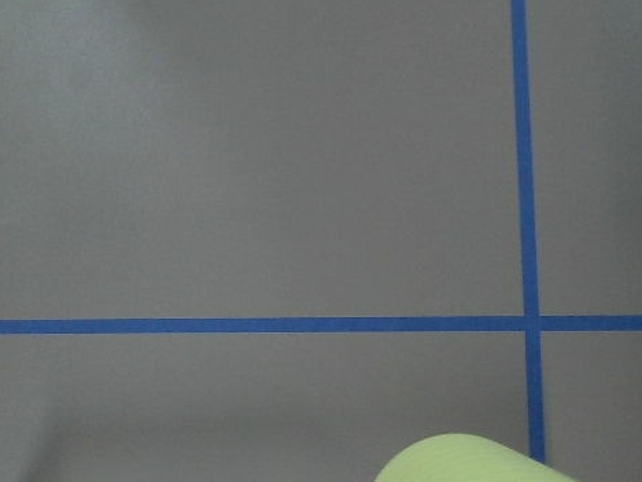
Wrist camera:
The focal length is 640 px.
What's the distance between the spot at pixel column 428, row 367 and the spot at pixel column 336, row 361, in millimetres? Tell me briefly. Answer: Around 61 mm, point to point.
i need the depth for the spot at pixel column 336, row 361
In millimetres, please. Tell me briefly. Answer: About 427 mm from the camera.
Say the depth of the spot at pixel column 259, row 338. In millimetres, please. Answer in a sentence. Answer: The spot at pixel column 259, row 338 sits about 433 mm away.
How far apart, point to point, are the spot at pixel column 211, row 73 and the spot at pixel column 365, row 217, in millimetres? Tell me briefly. Answer: Around 149 mm, point to point.
